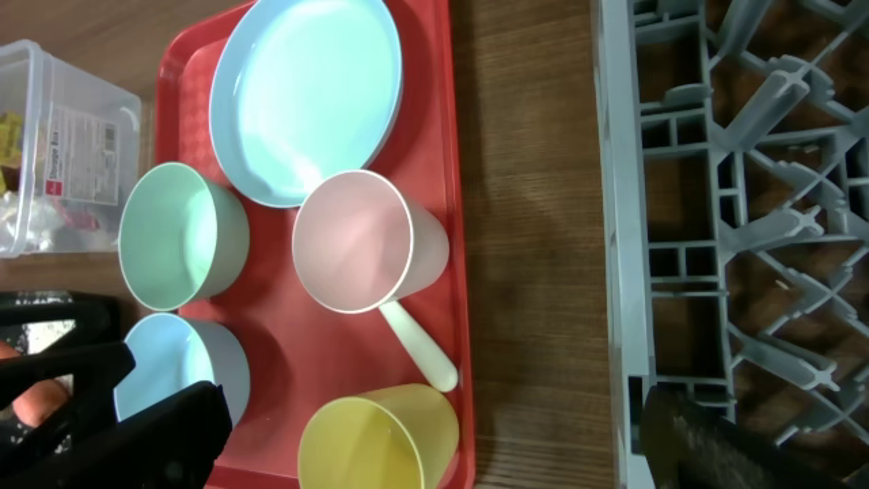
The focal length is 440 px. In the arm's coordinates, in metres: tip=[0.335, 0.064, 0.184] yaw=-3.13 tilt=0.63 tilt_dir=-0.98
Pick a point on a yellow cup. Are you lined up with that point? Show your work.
Yellow cup: pixel (378, 443)
Going straight down, the gripper lands at: (547, 327)
Gap right in the picture ≈ -0.108 m
Gap up in the picture ≈ -0.080 m
Picture right, in the arm's axes = (cos(yaw), sin(yaw)) = (cos(-3.13), sin(-3.13)) = (-1.000, -0.012)
Picture up, in the arm's axes = (-sin(yaw), cos(yaw)) = (0.012, -1.000)
Move = gap right × picture right + gap up × picture up = -0.108 × (-1.000, -0.012) + (-0.080) × (0.012, -1.000) = (0.107, 0.081) m
Target = tip + move = (0.335, 0.064) + (0.107, 0.081) = (0.442, 0.145) m
Length of the move = √(0.107² + 0.081²) = 0.134 m
Lined up (within 0.02 m)? 0.134 ≥ 0.02, so no
